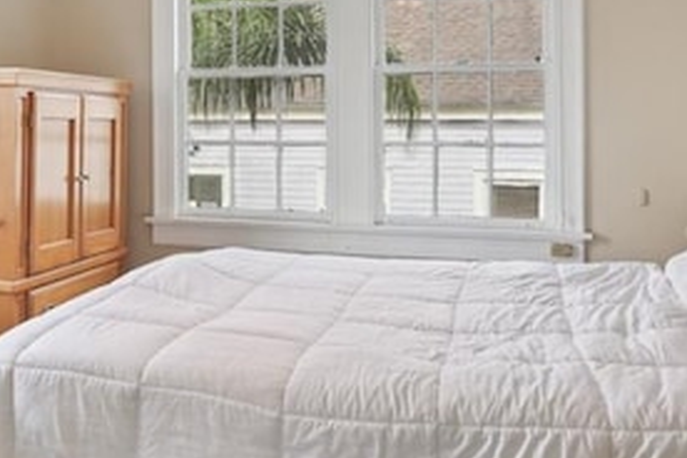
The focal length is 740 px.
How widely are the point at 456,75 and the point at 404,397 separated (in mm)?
2493

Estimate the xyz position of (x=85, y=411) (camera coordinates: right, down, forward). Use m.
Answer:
(-0.58, 0.40, 1.68)

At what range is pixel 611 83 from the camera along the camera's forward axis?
3.57m

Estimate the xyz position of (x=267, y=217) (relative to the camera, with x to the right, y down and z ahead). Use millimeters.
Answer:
(-421, -74, 4030)

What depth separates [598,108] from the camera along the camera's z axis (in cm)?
360

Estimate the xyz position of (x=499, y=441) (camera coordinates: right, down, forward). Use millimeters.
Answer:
(294, 400, 1504)

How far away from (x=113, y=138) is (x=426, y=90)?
1668mm

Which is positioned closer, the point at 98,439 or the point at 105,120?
the point at 98,439

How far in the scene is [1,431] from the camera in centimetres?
172

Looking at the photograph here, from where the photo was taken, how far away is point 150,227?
4.13 metres

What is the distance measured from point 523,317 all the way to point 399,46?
2.05 metres

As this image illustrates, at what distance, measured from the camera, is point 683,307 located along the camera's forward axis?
2.18 metres

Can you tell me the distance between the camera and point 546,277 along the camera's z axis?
2602 millimetres

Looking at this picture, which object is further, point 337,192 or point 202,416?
point 337,192

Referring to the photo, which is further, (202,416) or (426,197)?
(426,197)

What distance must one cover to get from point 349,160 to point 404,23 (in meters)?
0.77

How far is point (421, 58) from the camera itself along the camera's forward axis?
12.4ft

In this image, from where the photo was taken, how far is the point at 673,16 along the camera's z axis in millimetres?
3479

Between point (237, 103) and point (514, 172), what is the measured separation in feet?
5.00

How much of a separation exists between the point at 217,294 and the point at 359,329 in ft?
1.75

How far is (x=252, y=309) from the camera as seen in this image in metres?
2.14
